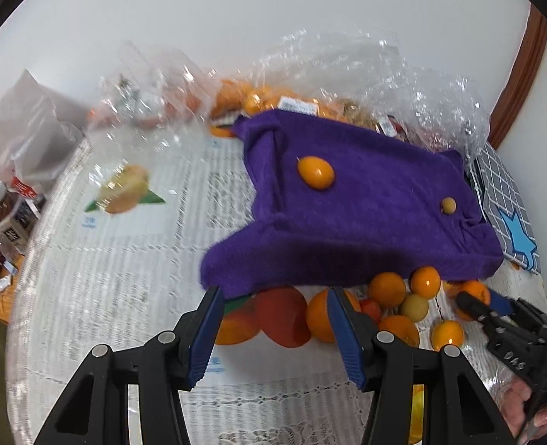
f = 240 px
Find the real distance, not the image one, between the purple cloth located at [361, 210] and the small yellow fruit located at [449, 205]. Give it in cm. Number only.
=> 15.3
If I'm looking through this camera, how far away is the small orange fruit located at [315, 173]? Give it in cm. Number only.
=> 23.1
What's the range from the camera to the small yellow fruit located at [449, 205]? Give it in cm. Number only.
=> 26.5
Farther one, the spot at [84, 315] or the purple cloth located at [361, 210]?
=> purple cloth located at [361, 210]
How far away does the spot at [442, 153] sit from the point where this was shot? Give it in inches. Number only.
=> 13.5
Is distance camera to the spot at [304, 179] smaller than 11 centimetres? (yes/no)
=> no
